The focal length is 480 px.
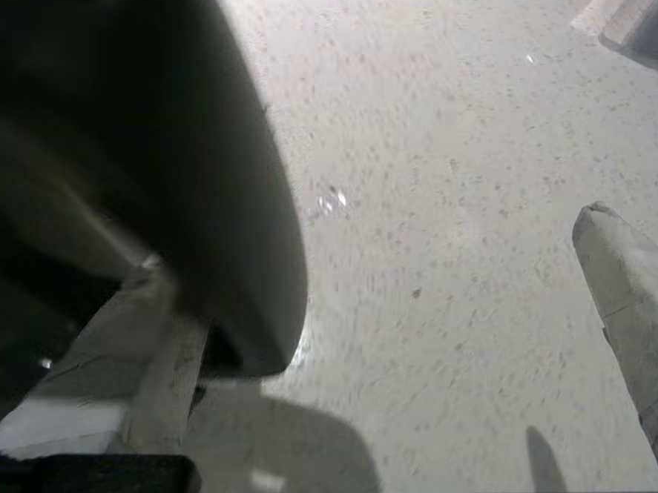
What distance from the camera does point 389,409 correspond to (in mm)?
213

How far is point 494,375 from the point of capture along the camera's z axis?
8.57 inches

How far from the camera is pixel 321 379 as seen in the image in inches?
8.62

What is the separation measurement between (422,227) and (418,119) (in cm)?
7.3

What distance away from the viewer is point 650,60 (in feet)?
0.995

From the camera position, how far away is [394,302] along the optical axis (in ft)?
0.769

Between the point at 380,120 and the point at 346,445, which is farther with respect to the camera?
the point at 380,120

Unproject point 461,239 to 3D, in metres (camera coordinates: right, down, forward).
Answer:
(0.071, -0.004, 0.249)

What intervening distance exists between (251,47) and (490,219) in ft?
0.606

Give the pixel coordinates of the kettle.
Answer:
(110,132)

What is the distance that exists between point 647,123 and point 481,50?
114 mm

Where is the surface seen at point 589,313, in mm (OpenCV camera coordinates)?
(131, 34, 230)

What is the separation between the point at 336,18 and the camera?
1.045 ft

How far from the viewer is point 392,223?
0.253 metres

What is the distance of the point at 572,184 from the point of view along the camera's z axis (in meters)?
0.263

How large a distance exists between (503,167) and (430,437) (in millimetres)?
153

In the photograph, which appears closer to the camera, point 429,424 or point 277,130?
point 429,424
